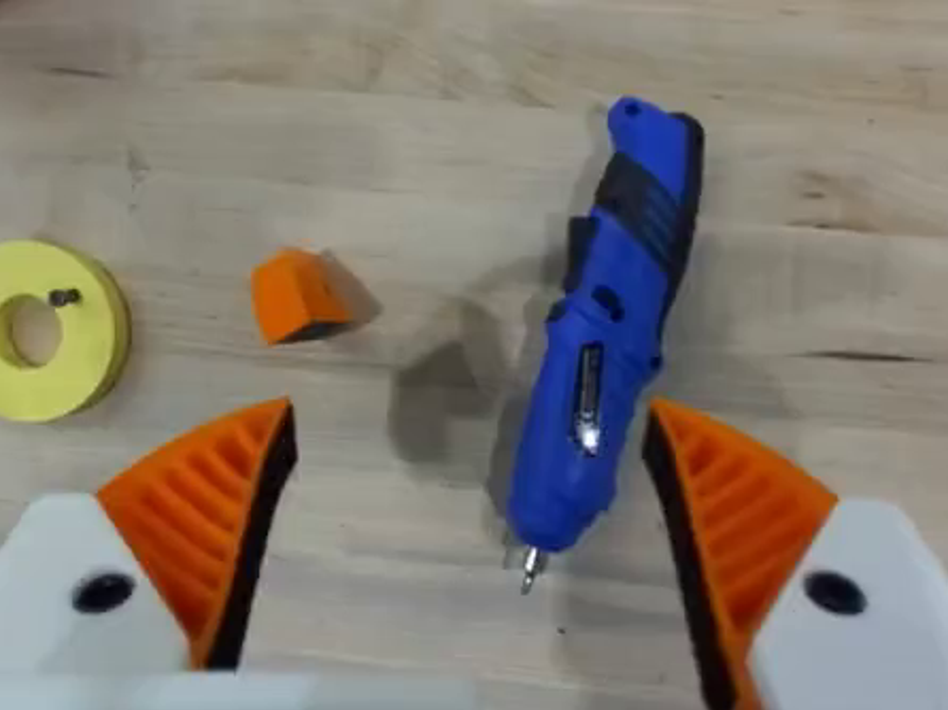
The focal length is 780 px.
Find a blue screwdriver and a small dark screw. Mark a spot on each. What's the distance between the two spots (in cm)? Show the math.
Blue screwdriver: pixel (630, 243), depth ≈ 34.1 cm
Small dark screw: pixel (62, 296), depth ≈ 37.3 cm
Offset across the image ≈ 26.5 cm
Depth offset = 37.3 − 34.1 = 3.2 cm
Straight-line distance = √(offset across the image² + depth offset²) = √(26.5² + 3.2²) = 26.7 cm
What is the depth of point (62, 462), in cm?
40.5
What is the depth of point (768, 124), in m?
0.370
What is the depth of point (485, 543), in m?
0.395
